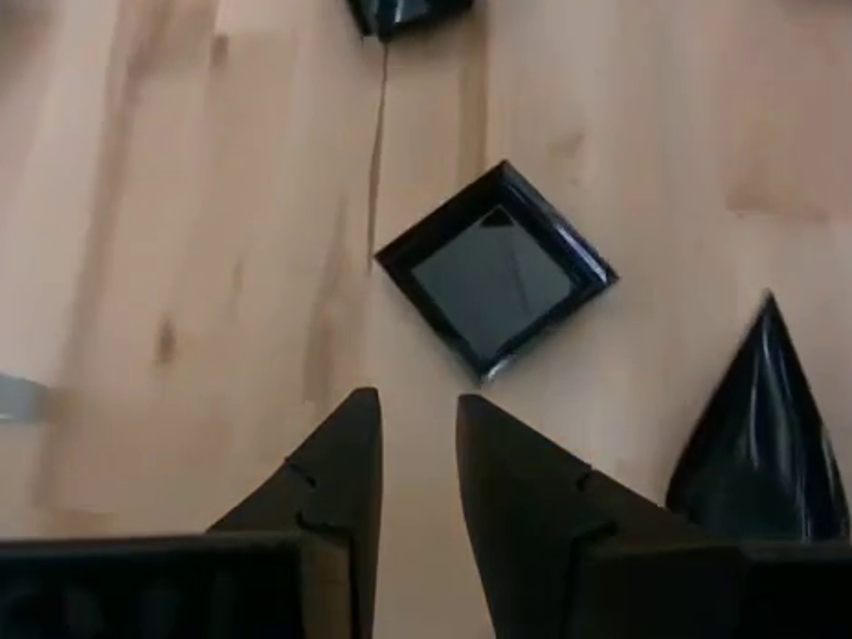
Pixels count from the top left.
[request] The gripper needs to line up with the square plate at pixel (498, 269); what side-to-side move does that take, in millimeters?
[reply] right: 37 mm
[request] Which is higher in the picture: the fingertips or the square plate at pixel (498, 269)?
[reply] the square plate at pixel (498, 269)
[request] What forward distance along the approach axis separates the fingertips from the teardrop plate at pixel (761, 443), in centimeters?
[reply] approximately 5.9 cm
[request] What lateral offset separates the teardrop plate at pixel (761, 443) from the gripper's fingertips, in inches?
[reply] right: 4.3 in
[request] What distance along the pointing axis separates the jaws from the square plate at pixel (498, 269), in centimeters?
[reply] approximately 11.5 cm
